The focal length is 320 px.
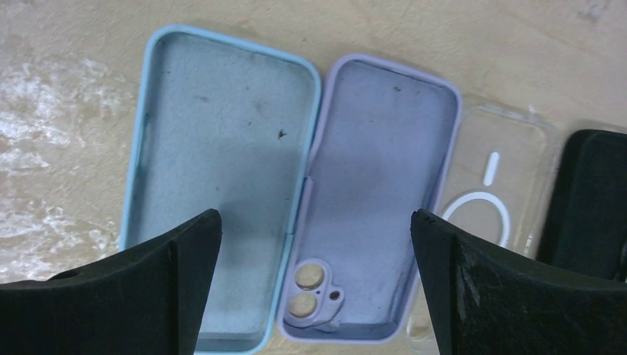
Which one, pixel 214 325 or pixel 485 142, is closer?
pixel 214 325

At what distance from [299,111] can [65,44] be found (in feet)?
0.33

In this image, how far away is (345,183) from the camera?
170mm

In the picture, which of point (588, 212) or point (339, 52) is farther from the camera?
point (588, 212)

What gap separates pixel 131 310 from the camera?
7.8 cm

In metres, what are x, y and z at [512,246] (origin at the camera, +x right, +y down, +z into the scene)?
(0.128, 0.042, 0.212)

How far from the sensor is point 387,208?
180mm

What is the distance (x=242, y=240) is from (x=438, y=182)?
113mm

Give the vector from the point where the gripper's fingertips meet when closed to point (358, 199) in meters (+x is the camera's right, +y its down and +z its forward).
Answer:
(0.023, -0.006, 0.024)

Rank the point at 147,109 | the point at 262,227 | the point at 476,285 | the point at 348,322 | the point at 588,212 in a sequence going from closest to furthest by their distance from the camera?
the point at 476,285 < the point at 147,109 < the point at 262,227 < the point at 348,322 < the point at 588,212

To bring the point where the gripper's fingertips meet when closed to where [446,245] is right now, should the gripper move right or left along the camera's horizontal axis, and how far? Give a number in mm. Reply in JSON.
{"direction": "right", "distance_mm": 45}

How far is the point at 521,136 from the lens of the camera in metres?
0.20

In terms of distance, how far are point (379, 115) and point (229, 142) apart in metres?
0.08

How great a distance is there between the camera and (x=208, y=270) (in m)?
0.13

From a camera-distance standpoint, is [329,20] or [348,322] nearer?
[329,20]

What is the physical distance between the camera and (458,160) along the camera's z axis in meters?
0.19

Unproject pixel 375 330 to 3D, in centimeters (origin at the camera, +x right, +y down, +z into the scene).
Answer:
(3.4, 8.9, 19.3)

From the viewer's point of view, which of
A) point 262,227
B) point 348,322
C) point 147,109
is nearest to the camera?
point 147,109

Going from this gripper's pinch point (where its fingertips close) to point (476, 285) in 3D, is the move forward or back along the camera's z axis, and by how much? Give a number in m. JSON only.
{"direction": "back", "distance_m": 0.061}

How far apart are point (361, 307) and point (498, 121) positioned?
13.7 centimetres

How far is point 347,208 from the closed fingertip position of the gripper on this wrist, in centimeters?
2.9

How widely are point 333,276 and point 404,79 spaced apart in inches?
4.45

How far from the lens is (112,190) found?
0.14 m

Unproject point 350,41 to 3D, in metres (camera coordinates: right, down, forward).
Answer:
(0.015, -0.070, 0.160)

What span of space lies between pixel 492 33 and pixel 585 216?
144 mm

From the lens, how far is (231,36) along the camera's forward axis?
0.14m

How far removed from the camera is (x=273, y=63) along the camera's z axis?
0.490ft
